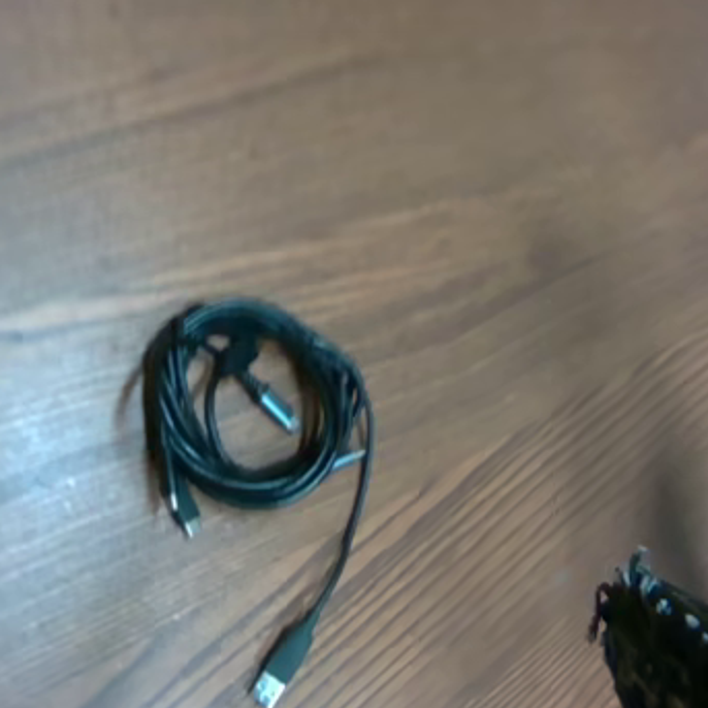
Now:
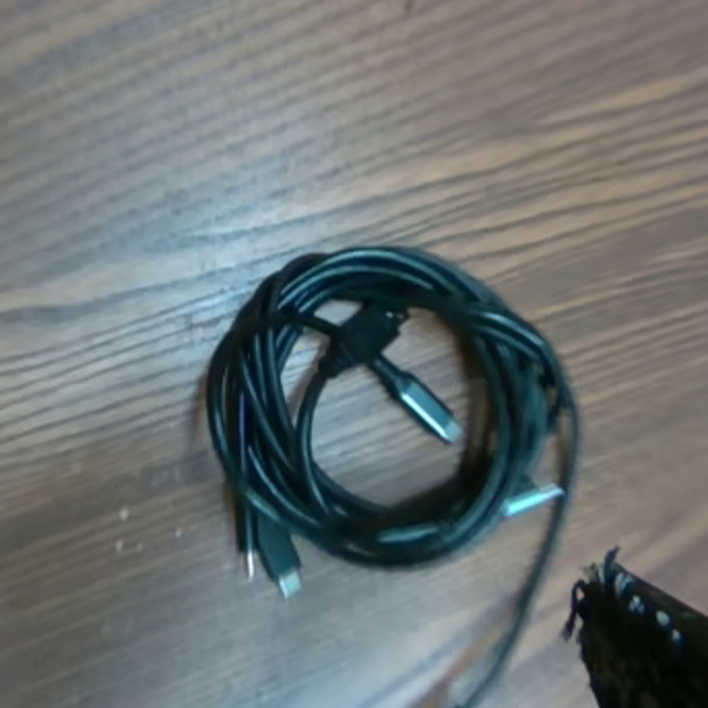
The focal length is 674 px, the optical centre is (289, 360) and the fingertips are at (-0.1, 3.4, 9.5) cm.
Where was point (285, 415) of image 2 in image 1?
[192, 405]
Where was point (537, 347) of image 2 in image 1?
[345, 365]
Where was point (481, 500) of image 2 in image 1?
[317, 461]
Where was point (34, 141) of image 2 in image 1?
[2, 217]
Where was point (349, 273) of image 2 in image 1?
[226, 315]
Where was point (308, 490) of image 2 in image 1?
[215, 452]
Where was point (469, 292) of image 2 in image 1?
[301, 330]
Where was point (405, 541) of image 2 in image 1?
[272, 488]
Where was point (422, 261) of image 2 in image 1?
[271, 309]
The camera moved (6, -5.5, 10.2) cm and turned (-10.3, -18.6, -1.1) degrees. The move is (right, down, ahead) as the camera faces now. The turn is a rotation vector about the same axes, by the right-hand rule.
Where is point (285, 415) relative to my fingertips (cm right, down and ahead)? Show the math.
In image 1: (192, 405)
Lens distortion: small
Corrected for the turn = (192, 405) rotated by (10.3, 18.6, 1.1) degrees = (414, 283)
Disparity in y = 283 − 415 = -132 px
Pixels from centre = 283 − 360 = -77 px
Depth = (focal length × move down − pixels from centre × move ahead) / disparity = (674 × (-5.5) − (-77) × 10.2) / (-132) = (-3707 − (-785.4)) / (-132) = -2921.6 / (-132) = 22.1 cm
Right of the camera = (x − centre x) × depth / focal length = (285 − 289) × 22.1 / 674 = -0.1 cm
Down from the camera = (y − centre y) × depth / focal length = (415 − 360) × 22.1 / 674 = 1.8 cm
Offset = (right, down, depth) − fingertips = (-0.1, 1.8, 22.1) − (-0.1, 3.4, 9.5) = (0.0, -1.6, 12.6) cm
Is that point where the fingertips would close? no
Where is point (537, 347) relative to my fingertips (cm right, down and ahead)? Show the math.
In image 1: (345, 365)
Lens distortion: small
Corrected for the turn = (345, 365) rotated by (10.3, 18.6, 1.1) degrees = (585, 240)
Disparity in y = 240 − 347 = -107 px
Pixels from centre = 240 − 360 = -120 px
Depth = (focal length × move down − pixels from centre × move ahead) / disparity = (674 × (-5.5) − (-120) × 10.2) / (-107) = (-3707 − (-1224)) / (-107) = -2483 / (-107) = 23.2 cm
Right of the camera = (x − centre x) × depth / focal length = (537 − 289) × 23.2 / 674 = 8.5 cm
Down from the camera = (y − centre y) × depth / focal length = (347 − 360) × 23.2 / 674 = -0.4 cm
Offset = (right, down, depth) − fingertips = (8.5, -0.4, 23.2) − (-0.1, 3.4, 9.5) = (8.6, -3.8, 13.7) cm
Is that point where the fingertips would close? no
